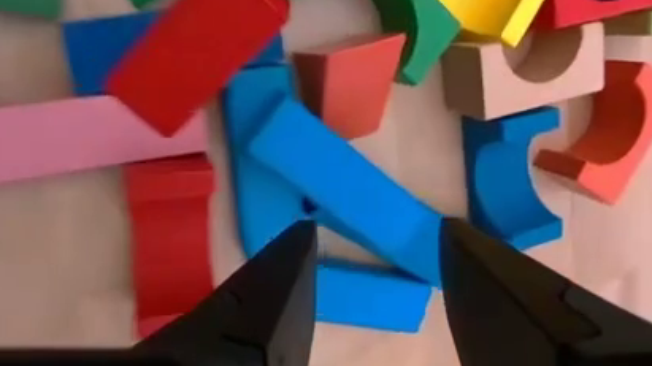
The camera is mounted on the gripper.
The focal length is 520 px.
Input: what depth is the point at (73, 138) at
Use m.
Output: I'd say 0.171 meters.
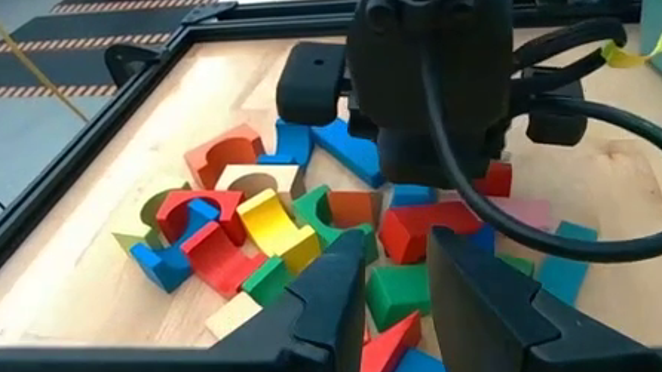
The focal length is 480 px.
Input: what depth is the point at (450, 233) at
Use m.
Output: I'd say 0.101 meters.
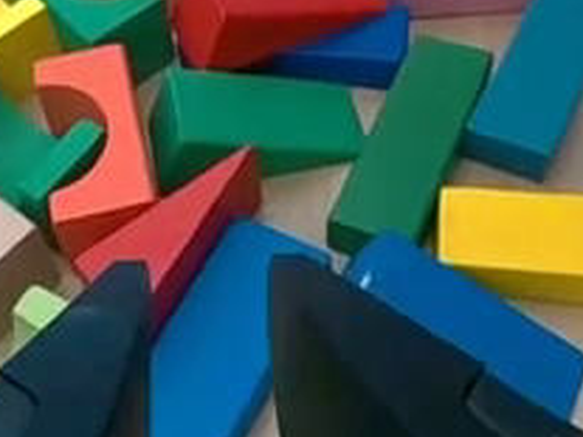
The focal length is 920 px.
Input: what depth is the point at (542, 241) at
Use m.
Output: I'd say 0.251 meters.
